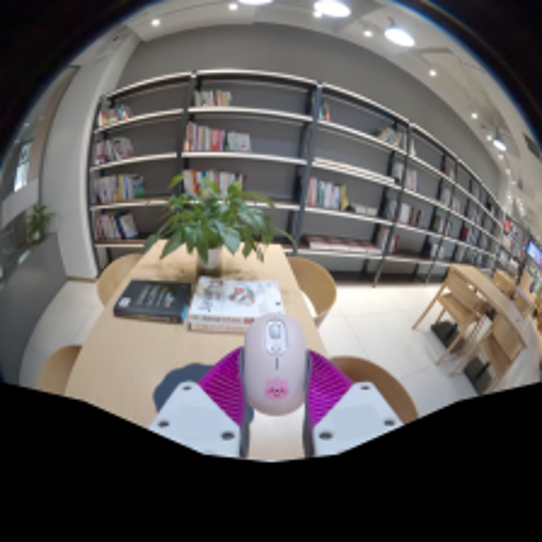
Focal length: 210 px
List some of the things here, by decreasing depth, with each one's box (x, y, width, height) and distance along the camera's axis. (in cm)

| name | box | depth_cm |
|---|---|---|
| black metal bookshelf | [90, 70, 413, 216] | 236.9 |
| wooden chair | [288, 256, 48, 71] | 100.4 |
| wooden chair | [97, 254, 46, 51] | 76.4 |
| white book | [186, 276, 97, 51] | 60.2 |
| black book | [114, 281, 77, 43] | 58.4 |
| wooden chair | [331, 356, 88, 67] | 54.5 |
| wooden table | [65, 242, 262, 218] | 37.9 |
| dark blue mouse pad | [152, 363, 102, 60] | 37.6 |

